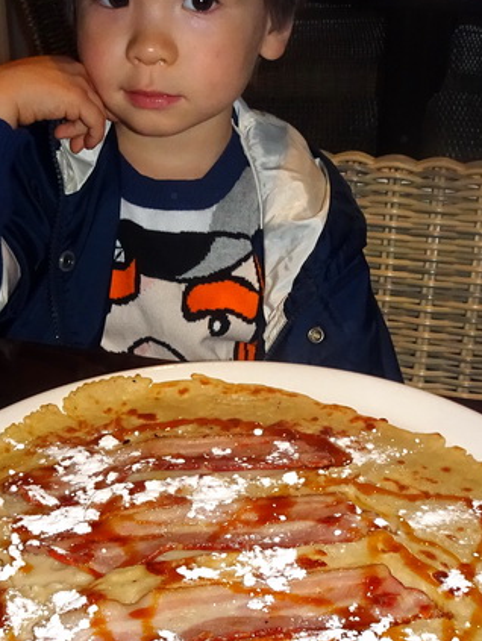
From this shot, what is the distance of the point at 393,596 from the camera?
0.74m

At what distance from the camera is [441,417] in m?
0.94

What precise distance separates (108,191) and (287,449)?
1.79ft

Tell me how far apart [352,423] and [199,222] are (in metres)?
0.49

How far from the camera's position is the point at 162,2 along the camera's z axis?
115 centimetres

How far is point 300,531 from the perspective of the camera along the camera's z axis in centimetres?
81

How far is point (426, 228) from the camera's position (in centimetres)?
131

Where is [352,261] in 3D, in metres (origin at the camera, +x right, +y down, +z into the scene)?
(0.13, -0.07, 1.26)

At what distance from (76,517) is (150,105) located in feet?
1.76

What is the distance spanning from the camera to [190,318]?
4.41 ft

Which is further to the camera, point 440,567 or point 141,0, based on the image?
point 141,0

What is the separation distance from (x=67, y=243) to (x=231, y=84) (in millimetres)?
290

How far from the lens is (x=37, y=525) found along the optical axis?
0.82 meters

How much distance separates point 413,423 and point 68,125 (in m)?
0.54

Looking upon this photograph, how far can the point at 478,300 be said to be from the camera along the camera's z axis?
131 cm

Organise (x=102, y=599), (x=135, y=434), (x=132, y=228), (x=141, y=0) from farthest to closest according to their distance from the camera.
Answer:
1. (x=132, y=228)
2. (x=141, y=0)
3. (x=135, y=434)
4. (x=102, y=599)

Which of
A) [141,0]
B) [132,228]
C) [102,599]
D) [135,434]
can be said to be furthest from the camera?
[132,228]

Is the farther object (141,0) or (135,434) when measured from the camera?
(141,0)

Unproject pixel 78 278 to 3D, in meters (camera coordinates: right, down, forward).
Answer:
(-0.21, -0.05, 1.31)

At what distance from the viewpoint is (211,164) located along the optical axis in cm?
138

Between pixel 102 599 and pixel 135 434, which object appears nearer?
pixel 102 599

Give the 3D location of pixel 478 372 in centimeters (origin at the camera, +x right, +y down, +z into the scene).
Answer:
(30, 7, 135)

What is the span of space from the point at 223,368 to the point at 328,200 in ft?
1.22
